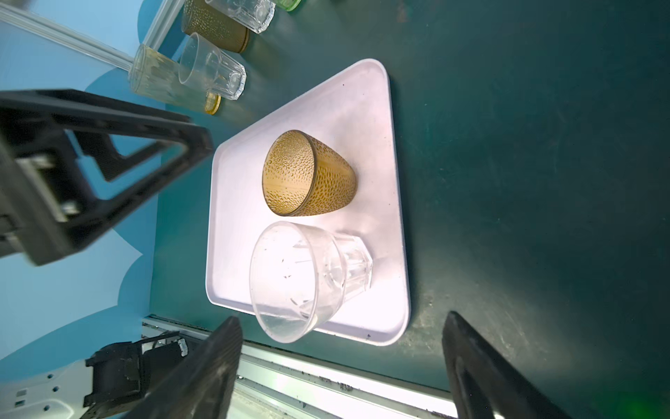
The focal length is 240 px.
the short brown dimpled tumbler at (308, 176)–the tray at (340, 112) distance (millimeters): 113
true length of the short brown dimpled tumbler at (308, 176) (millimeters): 92
